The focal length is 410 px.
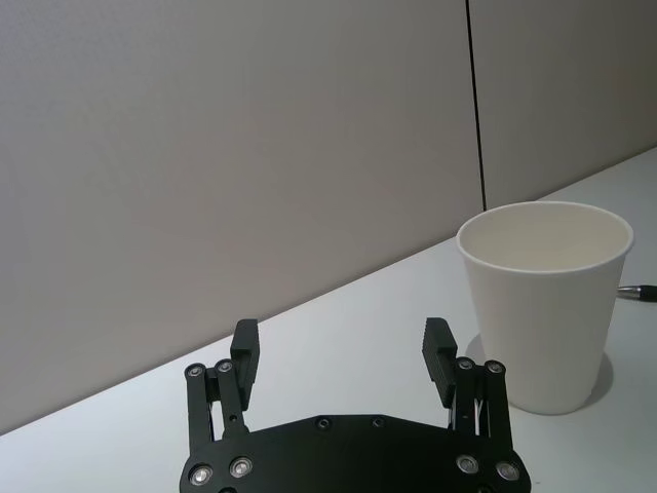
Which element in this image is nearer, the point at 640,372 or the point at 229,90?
the point at 640,372

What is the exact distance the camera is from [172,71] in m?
0.32

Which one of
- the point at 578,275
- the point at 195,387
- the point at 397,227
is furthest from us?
the point at 397,227

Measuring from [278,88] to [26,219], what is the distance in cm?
23.4

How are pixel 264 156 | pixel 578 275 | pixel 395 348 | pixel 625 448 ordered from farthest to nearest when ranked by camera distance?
pixel 264 156 → pixel 395 348 → pixel 625 448 → pixel 578 275

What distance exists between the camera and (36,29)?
0.28m

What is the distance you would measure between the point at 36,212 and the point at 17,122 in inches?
2.68

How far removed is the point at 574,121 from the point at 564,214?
35.3 centimetres

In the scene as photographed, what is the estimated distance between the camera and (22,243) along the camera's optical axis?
1.055 ft

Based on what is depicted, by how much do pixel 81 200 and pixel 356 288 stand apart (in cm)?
27.1

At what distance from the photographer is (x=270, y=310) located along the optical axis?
434mm

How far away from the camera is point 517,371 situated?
0.23m

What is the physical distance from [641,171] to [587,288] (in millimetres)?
451

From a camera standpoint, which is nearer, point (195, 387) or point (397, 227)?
point (195, 387)

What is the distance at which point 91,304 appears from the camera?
358 mm

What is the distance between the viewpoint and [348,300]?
0.42m

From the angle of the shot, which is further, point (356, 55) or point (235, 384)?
point (356, 55)

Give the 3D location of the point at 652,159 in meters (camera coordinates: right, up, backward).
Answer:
(0.448, 0.123, -0.552)

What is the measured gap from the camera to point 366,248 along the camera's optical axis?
17.98 inches

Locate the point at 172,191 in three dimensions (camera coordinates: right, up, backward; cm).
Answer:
(-13.6, 5.0, -35.5)

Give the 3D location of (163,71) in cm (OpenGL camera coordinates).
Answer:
(-13.2, 14.2, -32.2)

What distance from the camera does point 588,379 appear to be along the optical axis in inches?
9.40

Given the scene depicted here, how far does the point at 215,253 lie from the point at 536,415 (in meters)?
0.29
